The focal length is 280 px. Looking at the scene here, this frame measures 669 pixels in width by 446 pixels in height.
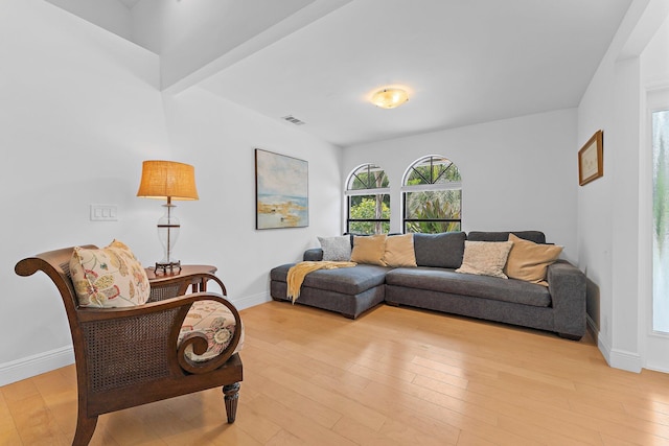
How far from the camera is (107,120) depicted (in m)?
2.31

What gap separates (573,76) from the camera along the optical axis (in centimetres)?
270

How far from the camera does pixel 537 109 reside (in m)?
3.49

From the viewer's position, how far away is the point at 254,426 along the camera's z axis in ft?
4.85

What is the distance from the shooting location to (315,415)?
5.13ft

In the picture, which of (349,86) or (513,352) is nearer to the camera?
(513,352)

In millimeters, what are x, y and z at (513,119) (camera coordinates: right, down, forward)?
(2399, -1385, 3805)

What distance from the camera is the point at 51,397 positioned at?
172 centimetres

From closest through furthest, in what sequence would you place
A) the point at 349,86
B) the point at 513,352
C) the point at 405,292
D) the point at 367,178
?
the point at 513,352 → the point at 349,86 → the point at 405,292 → the point at 367,178

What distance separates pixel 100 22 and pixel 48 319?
261 centimetres

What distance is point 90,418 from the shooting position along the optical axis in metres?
1.24

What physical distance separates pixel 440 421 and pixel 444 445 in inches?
6.6

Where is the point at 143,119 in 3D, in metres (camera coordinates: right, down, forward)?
(-1.70, -0.92, 2.54)

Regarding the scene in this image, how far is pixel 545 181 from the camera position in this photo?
3.64m

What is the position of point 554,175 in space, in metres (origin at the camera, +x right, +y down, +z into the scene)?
(2.77, -0.59, 3.58)

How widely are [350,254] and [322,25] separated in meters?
2.98

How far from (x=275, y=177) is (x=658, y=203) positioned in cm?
363

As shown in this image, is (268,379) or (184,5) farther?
(184,5)

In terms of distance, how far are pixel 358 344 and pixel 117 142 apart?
8.64ft

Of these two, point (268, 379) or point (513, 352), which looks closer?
point (268, 379)

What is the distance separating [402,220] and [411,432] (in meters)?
3.58

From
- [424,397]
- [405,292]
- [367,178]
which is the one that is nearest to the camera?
[424,397]

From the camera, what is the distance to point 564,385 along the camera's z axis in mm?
1827
